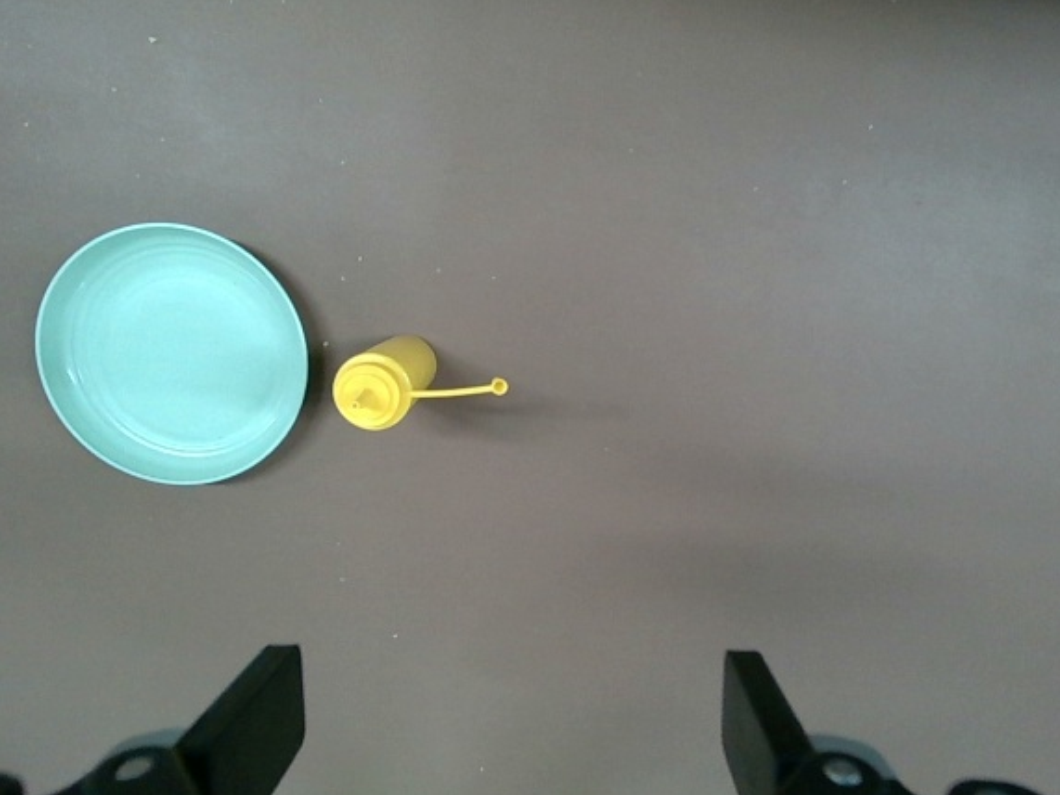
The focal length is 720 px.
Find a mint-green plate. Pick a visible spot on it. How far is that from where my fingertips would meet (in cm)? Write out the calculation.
Where the fingertips would meet: pixel (519, 665), depth ~ 16.4 cm
Mint-green plate: pixel (168, 337), depth ~ 55.1 cm
Forward = object depth - fingertip depth = 55.1 - 16.4 = 38.7 cm
Right of the fingertips ~ -29.7 cm
Down from the fingertips ~ -11.1 cm
Straight-line distance = sqrt(forward**2 + right**2 + down**2) = sqrt(38.7**2 + (-29.7)**2 + (-11.1)**2) = 50.0 cm
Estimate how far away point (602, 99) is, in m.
0.54
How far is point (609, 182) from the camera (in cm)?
55.4
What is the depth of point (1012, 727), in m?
0.67
